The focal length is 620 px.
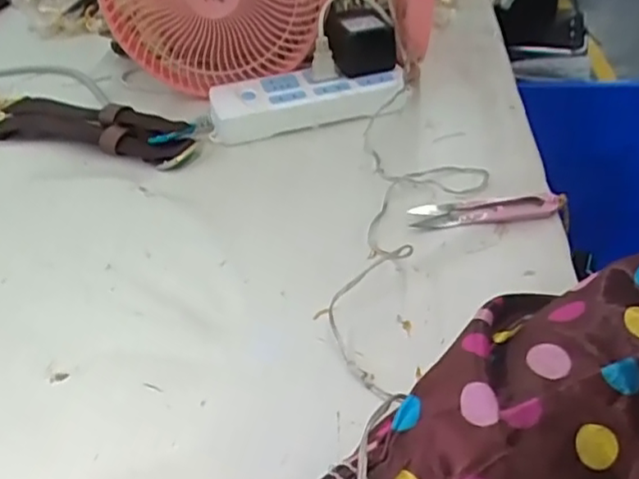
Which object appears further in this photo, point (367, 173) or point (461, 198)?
point (367, 173)

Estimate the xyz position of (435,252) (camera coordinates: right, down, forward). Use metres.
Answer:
(0.078, 0.009, 0.424)

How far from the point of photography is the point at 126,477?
0.309 metres

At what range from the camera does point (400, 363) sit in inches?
14.19

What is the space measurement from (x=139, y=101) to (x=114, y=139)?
0.132m

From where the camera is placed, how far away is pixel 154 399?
13.63 inches

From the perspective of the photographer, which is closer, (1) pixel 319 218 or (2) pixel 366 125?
(1) pixel 319 218

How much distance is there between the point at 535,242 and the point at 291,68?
34.1cm

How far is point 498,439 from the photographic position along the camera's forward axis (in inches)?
8.54

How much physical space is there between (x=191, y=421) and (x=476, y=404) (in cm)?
17.0

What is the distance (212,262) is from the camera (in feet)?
1.418

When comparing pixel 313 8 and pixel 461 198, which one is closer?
pixel 461 198

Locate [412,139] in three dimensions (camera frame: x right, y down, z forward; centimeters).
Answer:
(8.3, -9.0, 56.4)

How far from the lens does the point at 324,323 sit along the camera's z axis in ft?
1.246

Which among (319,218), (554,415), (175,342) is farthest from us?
(319,218)

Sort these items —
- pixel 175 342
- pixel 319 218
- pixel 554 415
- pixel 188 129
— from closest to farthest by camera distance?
pixel 554 415, pixel 175 342, pixel 319 218, pixel 188 129

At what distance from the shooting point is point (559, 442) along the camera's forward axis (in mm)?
247

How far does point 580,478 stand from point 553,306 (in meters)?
0.079

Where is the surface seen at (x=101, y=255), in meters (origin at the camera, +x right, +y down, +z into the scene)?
(-0.162, 0.012, 0.451)

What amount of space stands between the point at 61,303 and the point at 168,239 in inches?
3.48

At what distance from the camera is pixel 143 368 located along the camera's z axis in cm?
36.3

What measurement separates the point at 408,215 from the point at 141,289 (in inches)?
7.82

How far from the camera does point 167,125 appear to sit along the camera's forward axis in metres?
0.585
